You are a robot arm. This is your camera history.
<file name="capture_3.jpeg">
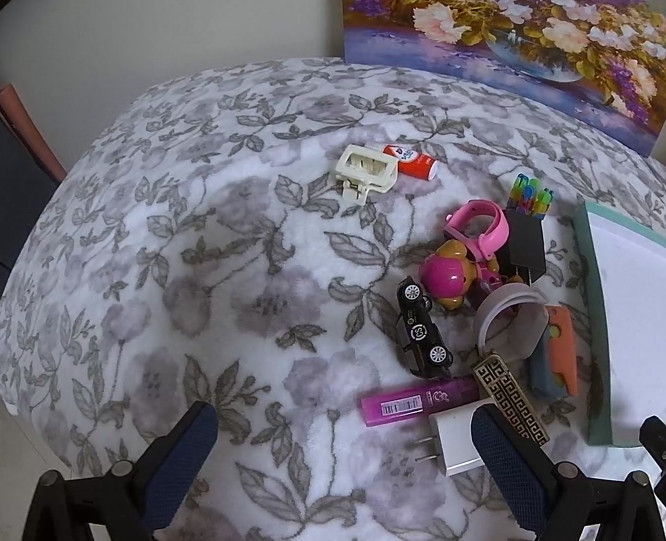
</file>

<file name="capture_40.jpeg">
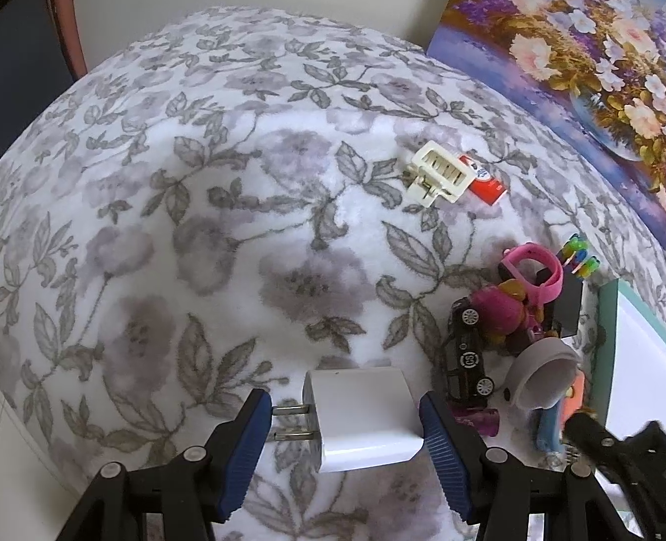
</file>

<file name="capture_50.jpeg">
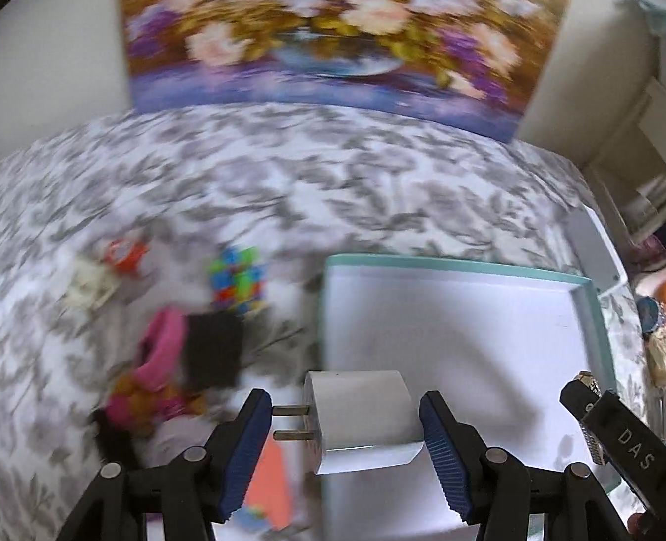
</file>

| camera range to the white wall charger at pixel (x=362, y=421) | 10 centimeters. |
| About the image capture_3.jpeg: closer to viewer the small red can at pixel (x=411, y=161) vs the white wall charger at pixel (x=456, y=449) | The white wall charger. |
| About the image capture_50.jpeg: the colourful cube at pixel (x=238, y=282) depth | 20 centimeters. |
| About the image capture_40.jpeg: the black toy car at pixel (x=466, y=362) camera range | 16 centimeters. |
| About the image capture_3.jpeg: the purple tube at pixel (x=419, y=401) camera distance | 18 centimeters. |
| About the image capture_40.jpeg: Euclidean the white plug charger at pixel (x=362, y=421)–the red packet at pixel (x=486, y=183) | 24 centimeters. |
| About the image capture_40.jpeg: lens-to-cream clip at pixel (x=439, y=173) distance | 23 centimeters. |
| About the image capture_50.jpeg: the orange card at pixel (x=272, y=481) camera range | 15 centimeters. |
